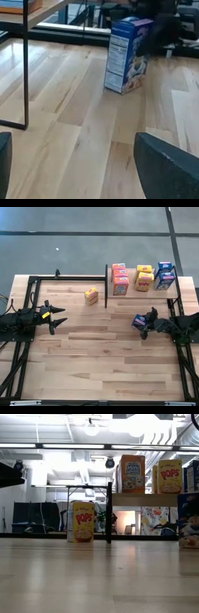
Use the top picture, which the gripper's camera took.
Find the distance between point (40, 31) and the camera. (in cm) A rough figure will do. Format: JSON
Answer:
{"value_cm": 75}
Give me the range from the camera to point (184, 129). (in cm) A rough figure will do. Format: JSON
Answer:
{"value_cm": 42}
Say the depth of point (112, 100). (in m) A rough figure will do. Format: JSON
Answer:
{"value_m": 0.48}
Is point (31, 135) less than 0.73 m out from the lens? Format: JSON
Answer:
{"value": true}
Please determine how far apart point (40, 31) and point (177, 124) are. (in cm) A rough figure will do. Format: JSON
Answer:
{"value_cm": 48}
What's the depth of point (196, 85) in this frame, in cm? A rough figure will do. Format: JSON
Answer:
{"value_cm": 57}
